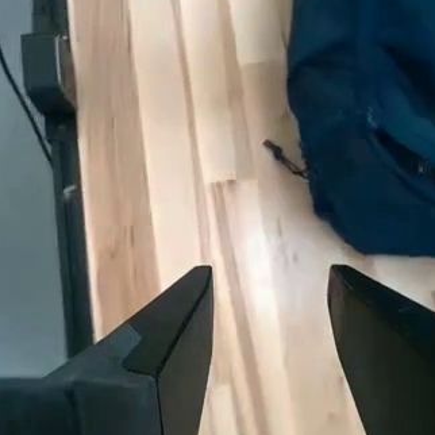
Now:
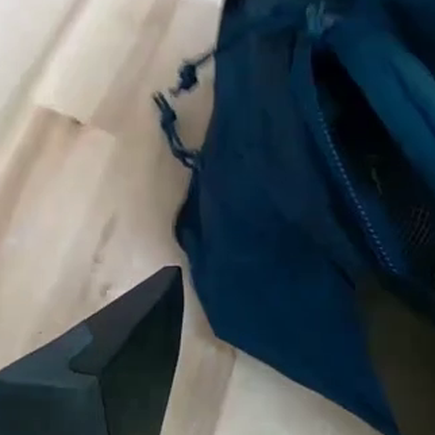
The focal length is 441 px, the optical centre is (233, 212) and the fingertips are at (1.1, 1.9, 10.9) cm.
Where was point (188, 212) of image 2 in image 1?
[319, 202]
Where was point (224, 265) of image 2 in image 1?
[354, 221]
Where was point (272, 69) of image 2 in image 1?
[359, 143]
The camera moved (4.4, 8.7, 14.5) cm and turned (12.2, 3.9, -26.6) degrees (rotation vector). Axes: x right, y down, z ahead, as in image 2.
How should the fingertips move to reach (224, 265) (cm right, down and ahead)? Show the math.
Match in image 1: (354, 221)
Lens distortion: small
Corrected for the turn = (354, 221) rotated by (-12.2, -3.9, 26.6) degrees = (288, 361)
Parallax in y = 361 − 265 = 96 px
Pixels from centre = 361 − 212 = 149 px
Depth = (focal length × move down − pixels from centre × move ahead) / parallax = (441 × 8.7 − 149 × 14.5) / 96 = (3836.7 − 2160.5) / 96 = 1676.2 / 96 = 17.5 cm
Right of the camera = (x − centre x) × depth / focal length = (224 − 233) × 17.5 / 441 = -0.4 cm
Down from the camera = (y − centre y) × depth / focal length = (265 − 212) × 17.5 / 441 = 2.1 cm
From the fingertips = (right, down, depth) − fingertips = (-0.4, 2.1, 17.5) − (1.1, 1.9, 10.9) = (-1.5, 0.2, 6.6) cm
Is that point where the fingertips would close? no
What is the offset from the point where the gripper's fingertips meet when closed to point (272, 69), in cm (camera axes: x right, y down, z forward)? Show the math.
Match in image 1: (359, 143)
Lens distortion: small
Corrected for the turn = (359, 143) rotated by (-12.2, -3.9, 26.6) degrees = (324, 290)
Parallax in y = 290 − 69 = 221 px
Pixels from centre = 290 − 212 = 78 px
Depth = (focal length × move down − pixels from centre × move ahead) / parallax = (441 × 8.7 − 78 × 14.5) / 221 = (3836.7 − 1131) / 221 = 2705.7 / 221 = 12.2 cm
Right of the camera = (x − centre x) × depth / focal length = (272 − 233) × 12.2 / 441 = 1.1 cm
Down from the camera = (y − centre y) × depth / focal length = (69 − 212) × 12.2 / 441 = -4.0 cm
From the fingertips = (right, down, depth) − fingertips = (1.1, -4.0, 12.2) − (1.1, 1.9, 10.9) = (0.0, -5.9, 1.3) cm
Is that point where the fingertips would close? no
